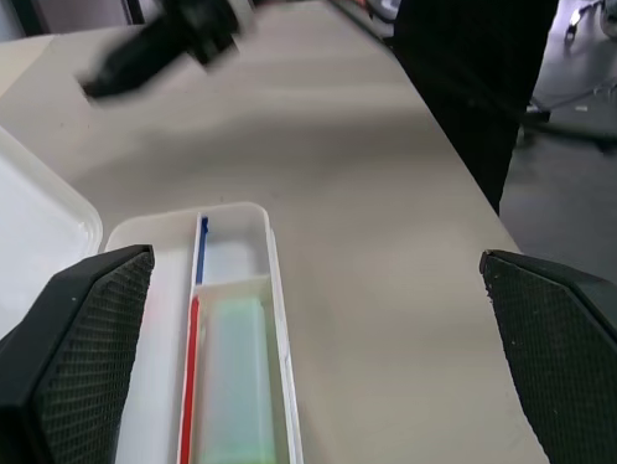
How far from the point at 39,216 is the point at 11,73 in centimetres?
43.5

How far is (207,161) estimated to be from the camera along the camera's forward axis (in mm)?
333

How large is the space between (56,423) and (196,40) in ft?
0.848

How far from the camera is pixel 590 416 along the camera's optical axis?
0.070m

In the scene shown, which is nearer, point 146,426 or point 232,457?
point 232,457

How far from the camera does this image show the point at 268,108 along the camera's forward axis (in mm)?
393

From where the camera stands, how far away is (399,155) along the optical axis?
1.034ft

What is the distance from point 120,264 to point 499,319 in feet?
0.245

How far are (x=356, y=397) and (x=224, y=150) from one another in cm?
21.6

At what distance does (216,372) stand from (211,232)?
9.5 cm

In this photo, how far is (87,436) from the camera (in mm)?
68

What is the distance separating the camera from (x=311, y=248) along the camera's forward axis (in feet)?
0.820

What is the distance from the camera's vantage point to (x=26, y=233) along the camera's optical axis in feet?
0.686

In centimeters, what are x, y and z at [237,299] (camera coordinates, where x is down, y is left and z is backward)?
(3.0, 3.2, -21.9)

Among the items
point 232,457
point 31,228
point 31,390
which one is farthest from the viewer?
point 31,228

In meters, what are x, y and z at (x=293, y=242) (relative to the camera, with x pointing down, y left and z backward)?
(0.006, 0.009, -0.255)

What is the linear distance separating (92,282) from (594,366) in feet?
0.246

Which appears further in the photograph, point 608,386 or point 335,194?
point 335,194

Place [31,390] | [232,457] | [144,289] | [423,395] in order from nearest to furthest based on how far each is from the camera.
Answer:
[31,390]
[144,289]
[232,457]
[423,395]

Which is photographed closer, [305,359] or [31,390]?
[31,390]

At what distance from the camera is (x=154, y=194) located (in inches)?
12.11

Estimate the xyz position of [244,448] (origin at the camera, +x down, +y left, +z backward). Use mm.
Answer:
(69, 21, -154)

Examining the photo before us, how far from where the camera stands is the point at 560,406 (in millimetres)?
77
